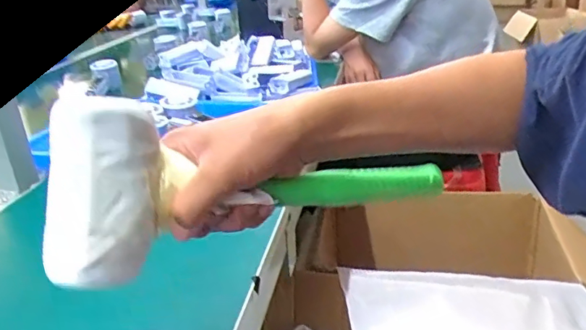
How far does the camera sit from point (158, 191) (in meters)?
0.32

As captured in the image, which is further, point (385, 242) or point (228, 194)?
point (385, 242)

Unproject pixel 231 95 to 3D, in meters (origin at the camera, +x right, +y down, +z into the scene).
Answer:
(-0.107, -0.122, 0.898)

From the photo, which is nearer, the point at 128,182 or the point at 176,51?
the point at 128,182

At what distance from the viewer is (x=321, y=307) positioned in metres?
0.97

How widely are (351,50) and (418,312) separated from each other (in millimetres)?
663

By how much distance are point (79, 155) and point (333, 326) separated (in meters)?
0.77

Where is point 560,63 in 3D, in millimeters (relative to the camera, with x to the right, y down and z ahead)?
(182, -69, 348)

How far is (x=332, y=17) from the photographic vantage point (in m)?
1.10

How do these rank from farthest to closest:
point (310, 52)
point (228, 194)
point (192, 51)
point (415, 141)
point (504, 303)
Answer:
point (310, 52) > point (192, 51) > point (504, 303) > point (415, 141) > point (228, 194)

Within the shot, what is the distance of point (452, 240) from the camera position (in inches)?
52.63

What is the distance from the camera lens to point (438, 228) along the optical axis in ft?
4.24

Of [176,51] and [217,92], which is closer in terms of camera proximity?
[217,92]

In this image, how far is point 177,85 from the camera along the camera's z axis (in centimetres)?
92.2

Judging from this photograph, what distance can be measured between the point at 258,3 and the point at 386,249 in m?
0.79

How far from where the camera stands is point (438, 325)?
0.86 meters

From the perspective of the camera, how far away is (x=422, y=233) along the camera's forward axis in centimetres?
128.5

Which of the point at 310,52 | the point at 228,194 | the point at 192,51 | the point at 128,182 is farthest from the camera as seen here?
the point at 310,52

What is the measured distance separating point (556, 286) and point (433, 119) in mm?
661

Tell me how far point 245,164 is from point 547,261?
45.41 inches

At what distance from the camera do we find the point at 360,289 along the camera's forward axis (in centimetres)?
91.7

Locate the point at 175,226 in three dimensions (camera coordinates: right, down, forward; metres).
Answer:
(-0.075, 0.040, 0.328)

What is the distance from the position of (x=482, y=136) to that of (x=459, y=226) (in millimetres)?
945
